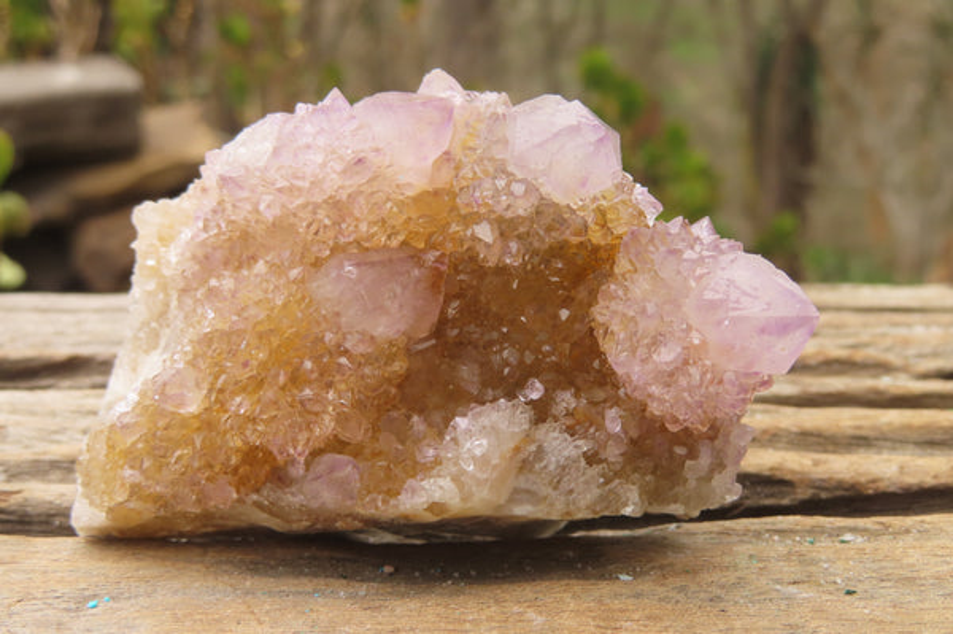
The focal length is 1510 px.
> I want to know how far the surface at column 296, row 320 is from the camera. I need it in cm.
Estimated at 22.3 cm.
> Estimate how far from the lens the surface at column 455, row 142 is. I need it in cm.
I'd say 22.3 cm.
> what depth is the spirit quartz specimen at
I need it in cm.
Approximately 22.5 cm.
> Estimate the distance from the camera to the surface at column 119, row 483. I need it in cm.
Somewhere near 22.7 cm.
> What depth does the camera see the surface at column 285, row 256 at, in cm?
Its depth is about 22.4 cm.
